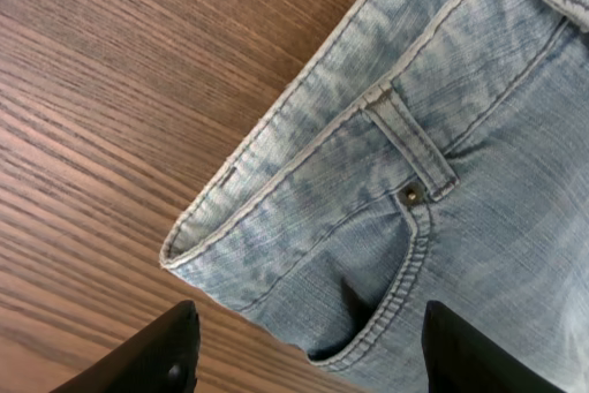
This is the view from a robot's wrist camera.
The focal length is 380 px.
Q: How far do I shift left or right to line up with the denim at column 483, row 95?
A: For the denim at column 483, row 95: 7 centimeters right.
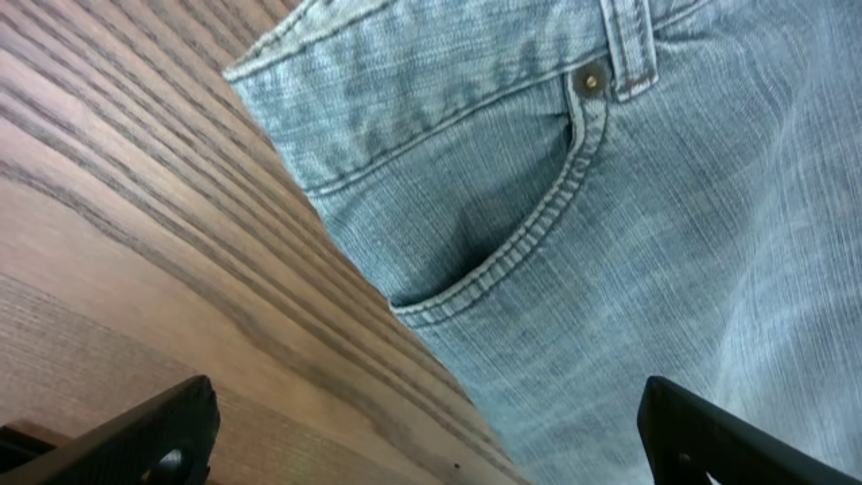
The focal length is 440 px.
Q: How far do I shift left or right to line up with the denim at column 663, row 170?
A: For the denim at column 663, row 170: 8 centimeters right.
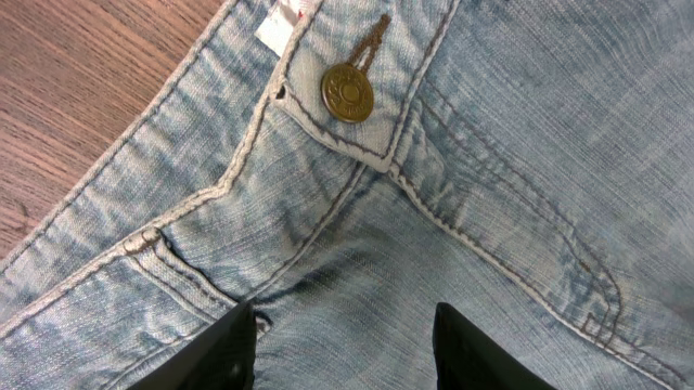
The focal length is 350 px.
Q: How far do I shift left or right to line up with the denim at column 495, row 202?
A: For the denim at column 495, row 202: 7 centimeters right.
